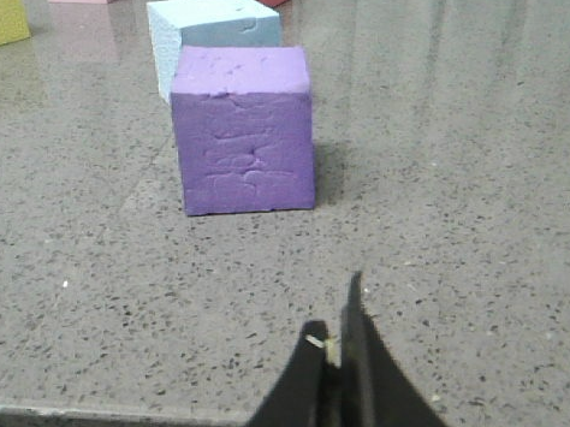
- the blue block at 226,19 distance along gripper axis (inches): 9.8
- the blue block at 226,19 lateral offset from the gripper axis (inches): 2.4 to the left
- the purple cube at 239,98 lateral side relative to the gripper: left
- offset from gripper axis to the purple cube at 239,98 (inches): 1.6 to the left and 1.0 up
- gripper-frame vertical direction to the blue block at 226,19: up
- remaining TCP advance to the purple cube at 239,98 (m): 0.145
